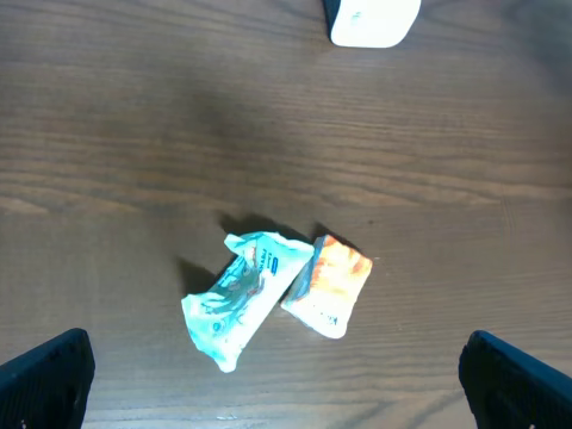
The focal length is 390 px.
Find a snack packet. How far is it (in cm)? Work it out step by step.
Position in the image: (225, 311)
Edges: (198, 348), (277, 233)
Size in pixels = √((277 − 198)² + (348 − 233)²) = 140 px
Real size ≈ 10.8 cm
Distance from the camera = focal length × real size ÷ size in pixels = 390 × 10.8 ÷ 140 = 30.1 cm
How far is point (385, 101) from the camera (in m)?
0.426
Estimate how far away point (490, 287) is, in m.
0.393
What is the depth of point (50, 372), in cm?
8.2
